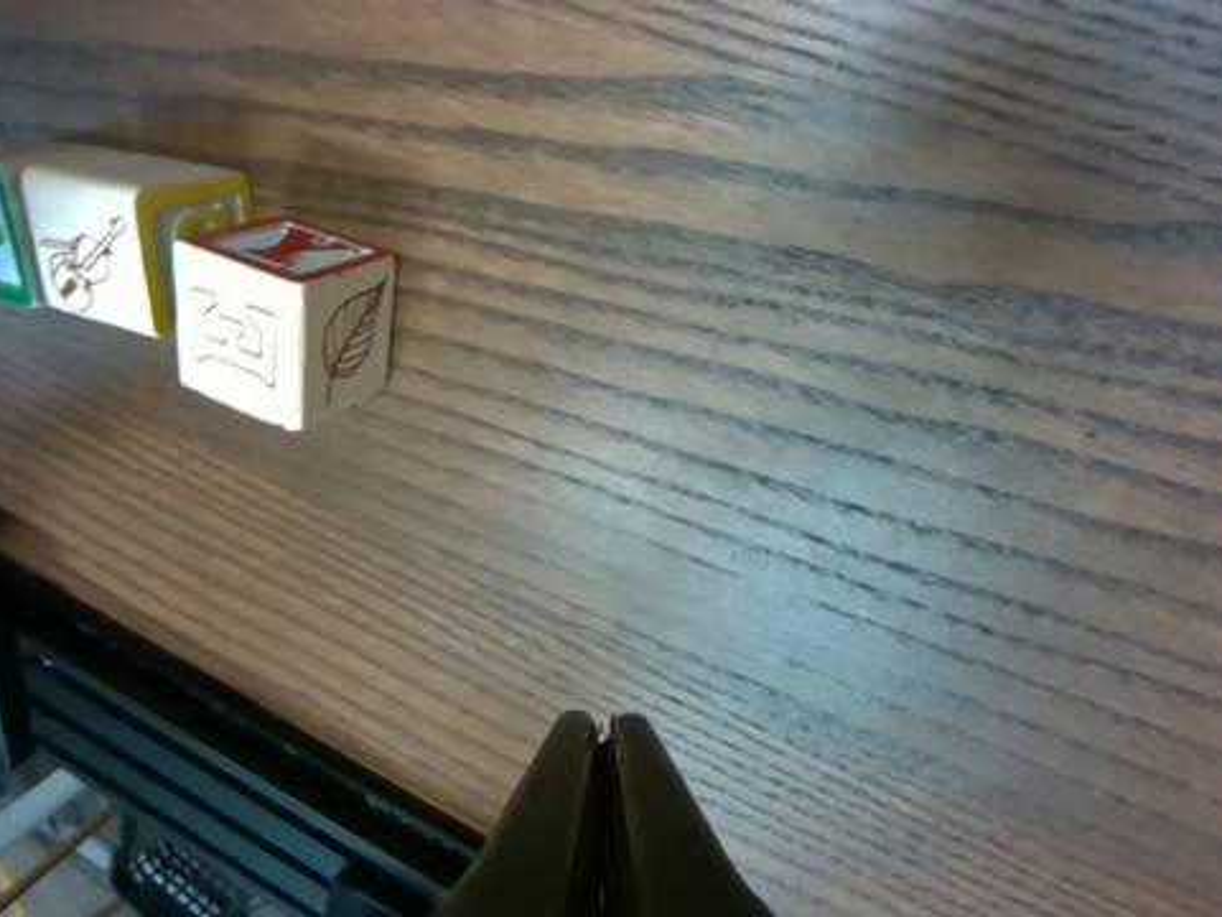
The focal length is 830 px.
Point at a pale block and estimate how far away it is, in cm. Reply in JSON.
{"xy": [286, 289], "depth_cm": 14.5}
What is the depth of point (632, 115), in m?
0.139
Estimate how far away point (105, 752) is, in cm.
26.7
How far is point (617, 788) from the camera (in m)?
0.075
